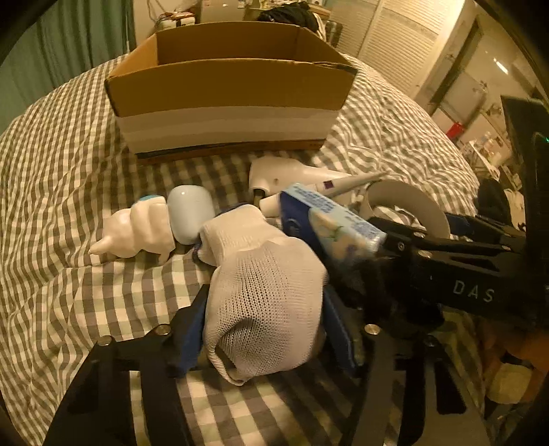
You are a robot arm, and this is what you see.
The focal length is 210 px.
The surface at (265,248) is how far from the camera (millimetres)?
Roughly 110 millimeters from the viewpoint.
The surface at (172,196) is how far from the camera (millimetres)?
Roughly 152 millimeters from the viewpoint.
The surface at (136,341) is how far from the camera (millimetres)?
Roughly 65 millimeters from the viewpoint.
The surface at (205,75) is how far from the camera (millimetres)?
Roughly 119 millimeters from the viewpoint.
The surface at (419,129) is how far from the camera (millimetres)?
Roughly 333 millimeters from the viewpoint.
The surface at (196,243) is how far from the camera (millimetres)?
Roughly 161 millimeters from the viewpoint.
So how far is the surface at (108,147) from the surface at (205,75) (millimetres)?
They're about 189 millimeters apart.
